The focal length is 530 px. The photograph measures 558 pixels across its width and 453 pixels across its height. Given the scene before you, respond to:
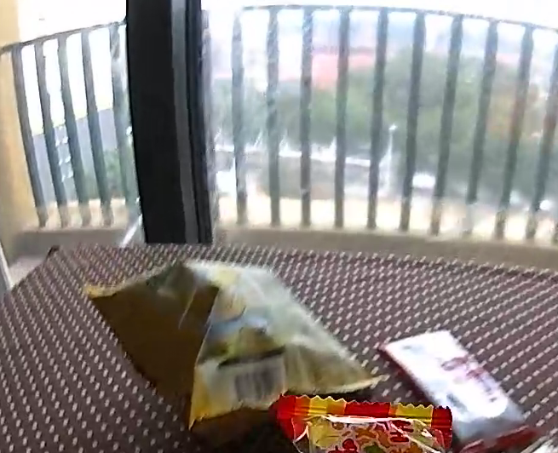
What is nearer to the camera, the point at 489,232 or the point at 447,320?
the point at 447,320

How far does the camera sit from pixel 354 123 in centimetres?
70.4

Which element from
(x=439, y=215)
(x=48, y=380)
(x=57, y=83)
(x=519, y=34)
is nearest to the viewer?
(x=48, y=380)

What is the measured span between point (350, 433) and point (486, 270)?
1.436 feet

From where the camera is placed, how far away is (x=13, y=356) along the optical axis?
1.377 feet

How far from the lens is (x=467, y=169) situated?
702mm

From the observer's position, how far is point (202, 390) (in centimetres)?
27.0

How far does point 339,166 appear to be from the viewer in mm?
733

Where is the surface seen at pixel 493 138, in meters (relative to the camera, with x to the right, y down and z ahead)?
(0.287, -0.131, 0.676)

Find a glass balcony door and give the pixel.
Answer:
(453, 11)

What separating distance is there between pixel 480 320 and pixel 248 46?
18.23 inches

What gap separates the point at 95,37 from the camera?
2.00 metres

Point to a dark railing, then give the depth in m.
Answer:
[470,122], 0.674 m

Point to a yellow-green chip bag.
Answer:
[232, 343]

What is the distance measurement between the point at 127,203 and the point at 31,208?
50.9 cm

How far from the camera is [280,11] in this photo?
649 millimetres

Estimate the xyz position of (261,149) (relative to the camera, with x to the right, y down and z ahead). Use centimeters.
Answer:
(-2.7, -10.9, 73.6)

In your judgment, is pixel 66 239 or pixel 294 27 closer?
pixel 294 27

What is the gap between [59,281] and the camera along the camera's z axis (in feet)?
1.75

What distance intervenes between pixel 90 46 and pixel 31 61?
0.30 m

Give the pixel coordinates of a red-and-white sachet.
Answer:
[457,398]
